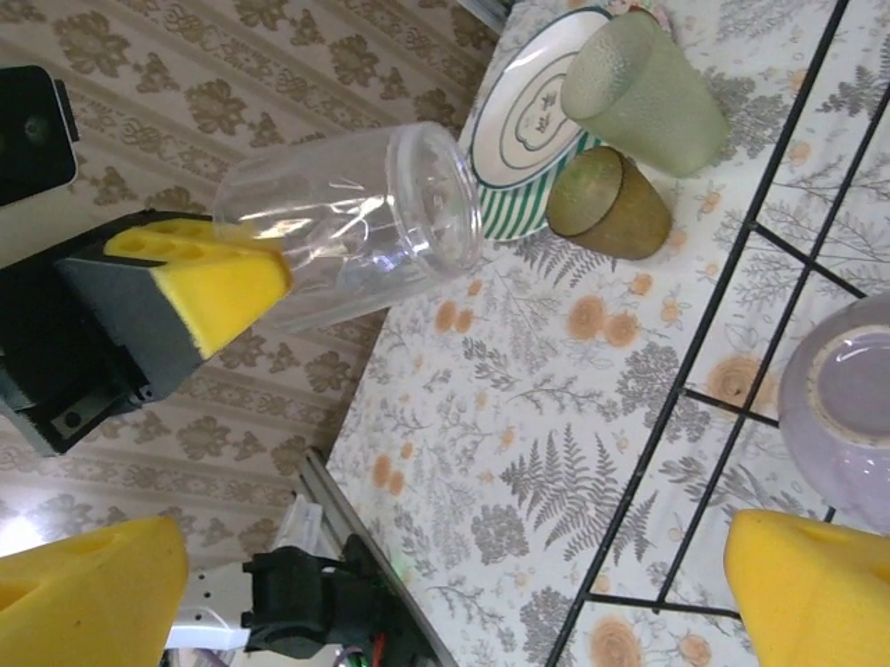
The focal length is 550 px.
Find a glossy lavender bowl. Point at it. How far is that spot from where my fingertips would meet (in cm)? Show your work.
Where the fingertips would meet: pixel (455, 539), depth ≈ 9.3 cm
Glossy lavender bowl: pixel (836, 381), depth ≈ 22.5 cm
Ahead = object depth − fingertip depth = 22.5 − 9.3 = 13.2 cm
Right of the fingertips ≈ 16.1 cm
Down from the fingertips ≈ -1.5 cm
Straight-line distance = √(ahead² + right² + down²) = √(13.2² + 16.1² + (-1.5)²) = 20.9 cm
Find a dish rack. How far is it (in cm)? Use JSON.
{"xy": [753, 228], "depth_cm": 25.0}
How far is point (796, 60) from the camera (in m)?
0.382
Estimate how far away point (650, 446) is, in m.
0.257
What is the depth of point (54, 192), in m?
0.201
